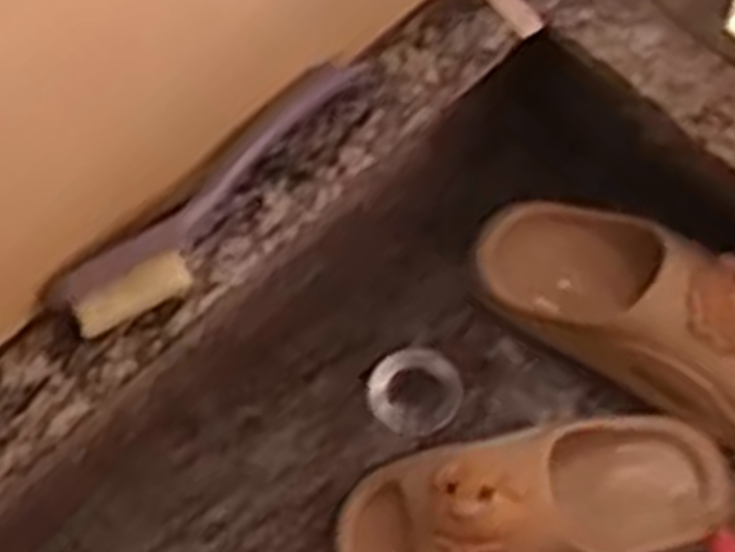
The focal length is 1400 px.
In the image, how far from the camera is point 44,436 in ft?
2.438

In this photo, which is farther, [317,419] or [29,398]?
[317,419]

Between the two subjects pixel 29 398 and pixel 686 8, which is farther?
pixel 686 8

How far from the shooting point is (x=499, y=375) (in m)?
0.924

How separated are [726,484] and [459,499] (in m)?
0.182

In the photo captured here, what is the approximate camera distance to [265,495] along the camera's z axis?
88.9cm

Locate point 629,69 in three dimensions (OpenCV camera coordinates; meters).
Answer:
(0.156, -0.123, 0.829)

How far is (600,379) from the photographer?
90.4cm

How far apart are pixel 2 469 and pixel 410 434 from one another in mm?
268

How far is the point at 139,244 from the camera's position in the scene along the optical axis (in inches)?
30.26

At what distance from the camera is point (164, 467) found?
0.888 metres

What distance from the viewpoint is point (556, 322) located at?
35.79 inches

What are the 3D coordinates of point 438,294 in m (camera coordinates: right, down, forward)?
(0.050, 0.012, 0.979)

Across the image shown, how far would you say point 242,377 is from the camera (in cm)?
92.0

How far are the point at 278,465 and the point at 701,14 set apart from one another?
38.3 centimetres

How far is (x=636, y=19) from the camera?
84.3 cm

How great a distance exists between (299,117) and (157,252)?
0.118 metres

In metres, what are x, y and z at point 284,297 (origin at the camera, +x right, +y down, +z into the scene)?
(-0.055, 0.014, 0.930)

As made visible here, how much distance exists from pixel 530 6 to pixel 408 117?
0.106m

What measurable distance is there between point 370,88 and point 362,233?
0.455 ft
